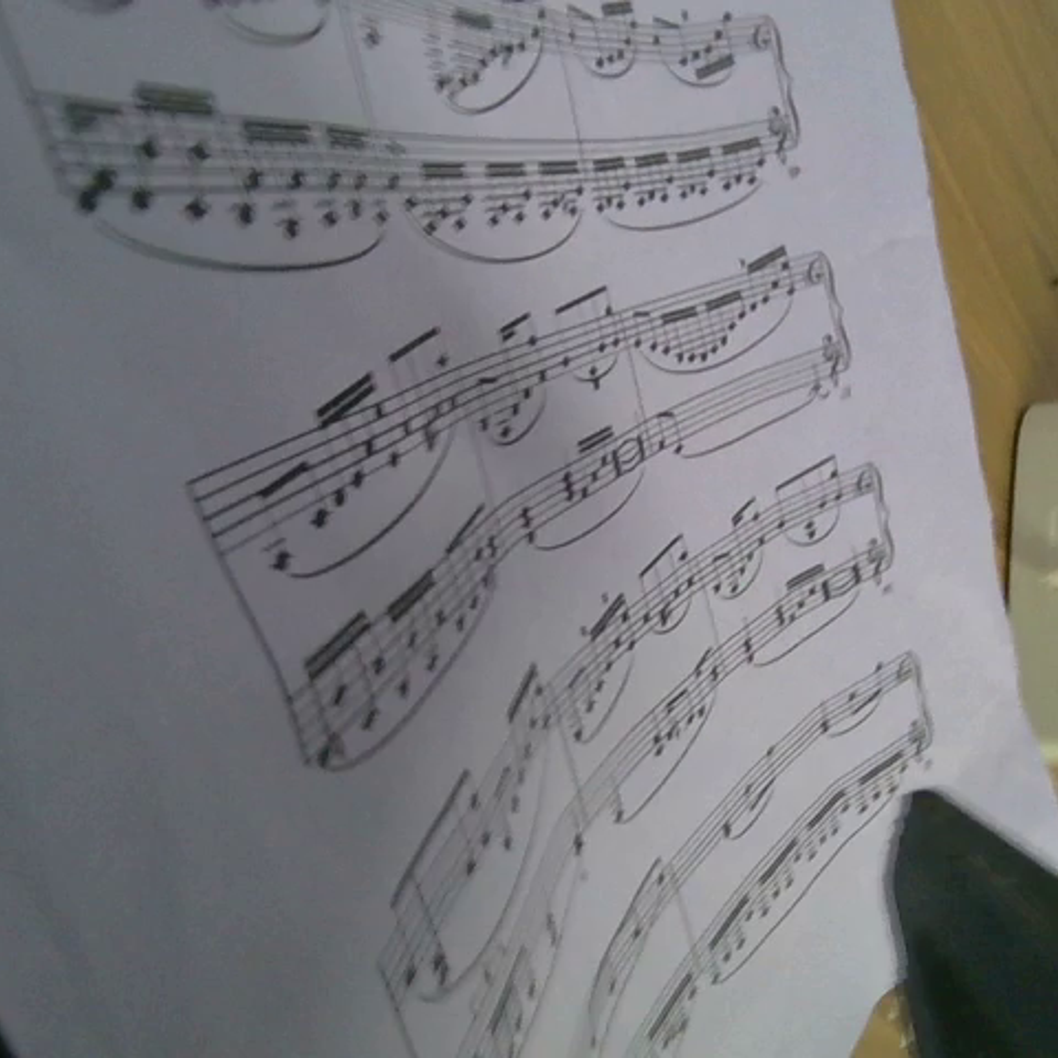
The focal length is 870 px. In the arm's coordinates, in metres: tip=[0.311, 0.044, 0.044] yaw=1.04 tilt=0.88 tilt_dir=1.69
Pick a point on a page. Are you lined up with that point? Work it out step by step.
Page: at (457, 607)
Spot straight below the gripper: (449, 794)
Offset right in the picture ~ 0.001 m
Offset up in the picture ~ 0.026 m
Picture right, in the arm's axes = (cos(yaw), sin(yaw)) = (cos(1.04), sin(1.04)) = (0.506, 0.862)
Picture up, in the arm's axes = (-sin(yaw), cos(yaw)) = (-0.862, 0.506)
Move = offset right * picture right + offset up * picture up = 0.001 * (0.506, 0.862) + 0.026 * (-0.862, 0.506) = (-0.022, 0.014) m
Goal = tip + move = (0.311, 0.044) + (-0.022, 0.014) = (0.289, 0.058) m
Distance to move = sqrt((-0.022)**2 + 0.014**2) = 0.026 m
Lined up (within 0.02 m)? 0.026 >= 0.02, so no
